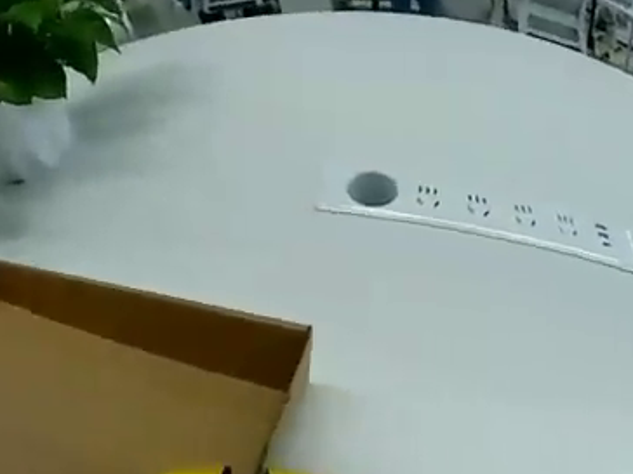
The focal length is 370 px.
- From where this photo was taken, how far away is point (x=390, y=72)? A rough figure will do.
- 18 in
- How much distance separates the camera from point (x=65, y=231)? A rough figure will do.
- 12 in
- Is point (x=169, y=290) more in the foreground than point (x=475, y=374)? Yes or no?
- no
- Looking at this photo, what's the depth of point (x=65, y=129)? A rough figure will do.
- 17 in
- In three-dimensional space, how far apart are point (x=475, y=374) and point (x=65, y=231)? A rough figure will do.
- 15 in
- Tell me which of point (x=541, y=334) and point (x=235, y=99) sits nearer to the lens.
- point (x=541, y=334)
